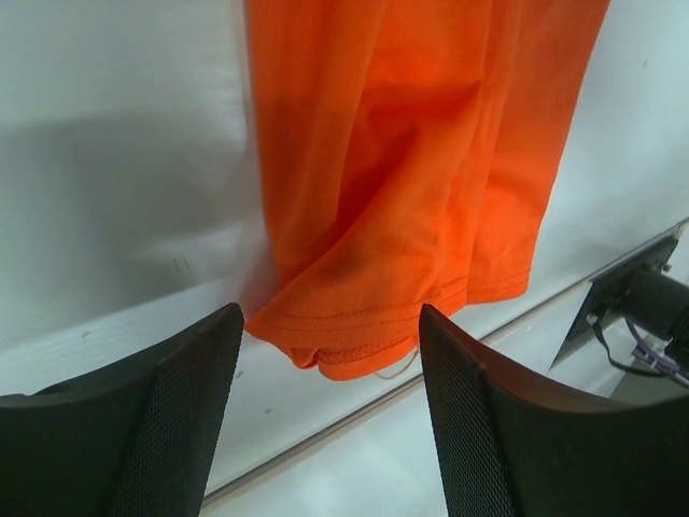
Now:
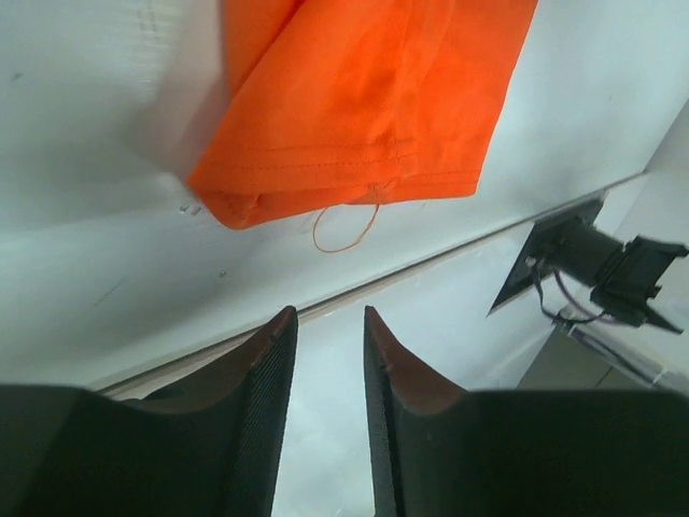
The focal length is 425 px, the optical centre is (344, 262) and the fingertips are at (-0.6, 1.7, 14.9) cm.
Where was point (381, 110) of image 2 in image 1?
[427, 270]
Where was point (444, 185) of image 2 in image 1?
[495, 291]
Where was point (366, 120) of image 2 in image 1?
[413, 281]
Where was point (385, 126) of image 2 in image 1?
[432, 280]
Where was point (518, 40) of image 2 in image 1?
[557, 154]
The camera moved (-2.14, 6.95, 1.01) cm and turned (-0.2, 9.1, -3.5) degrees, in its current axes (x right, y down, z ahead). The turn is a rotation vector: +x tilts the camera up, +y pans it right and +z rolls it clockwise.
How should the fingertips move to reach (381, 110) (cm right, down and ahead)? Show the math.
Match in image 1: (427, 270)
Lens distortion: small
Corrected for the turn = (427, 270) rotated by (0.2, -9.1, 3.5) degrees = (358, 271)
Parallax in y = 271 − 110 = 161 px
Pixels from centre = 271 − 262 = 9 px
Depth = (focal length × move down − pixels from centre × move ahead) ÷ parallax = (425 × 6.95 − 9 × 1.01) ÷ 161 = (2953.75 − 9.09) ÷ 161 = 2944.66 ÷ 161 = 18.3 cm
Right of the camera = (x − centre x) × depth ÷ focal length = (381 − 344) × 18.3 ÷ 425 = 1.6 cm
Down from the camera = (y − centre y) × depth ÷ focal length = (110 − 262) × 18.3 ÷ 425 = -6.5 cm
From the fingertips = (right, down, depth) − fingertips = (1.6, -6.5, 18.3) − (-0.6, 1.7, 14.9) = (2.2, -8.2, 3.4) cm
Between the fingers? no
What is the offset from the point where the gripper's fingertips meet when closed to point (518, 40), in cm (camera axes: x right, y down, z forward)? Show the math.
Match in image 1: (557, 154)
Lens distortion: small
Corrected for the turn = (557, 154) rotated by (0.2, -9.1, 3.5) degrees = (484, 170)
Parallax in y = 170 − 40 = 130 px
Pixels from centre = 170 − 262 = -92 px
Depth = (focal length × move down − pixels from centre × move ahead) ÷ parallax = (425 × 6.95 − (-92) × 1.01) ÷ 130 = (2953.75 − (-92.92)) ÷ 130 = 3046.67 ÷ 130 = 23.4 cm
Right of the camera ≈ 9.7 cm
Down from the camera ≈ -12.4 cm
From the fingertips = (right, down, depth) − fingertips = (9.7, -12.4, 23.4) − (-0.6, 1.7, 14.9) = (10.3, -14.1, 8.5) cm
Between the fingers? no
